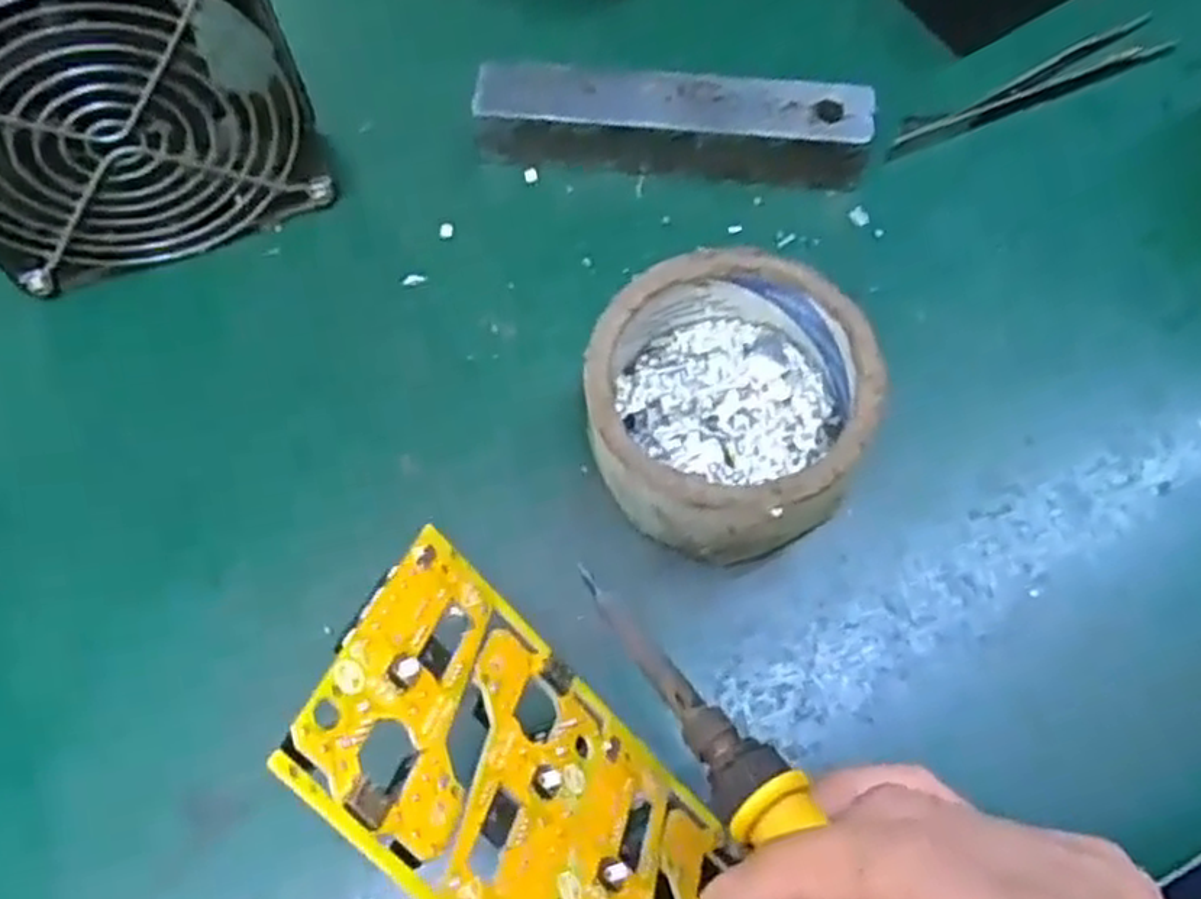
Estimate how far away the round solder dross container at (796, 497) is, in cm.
31.3
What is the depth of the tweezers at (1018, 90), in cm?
37.4
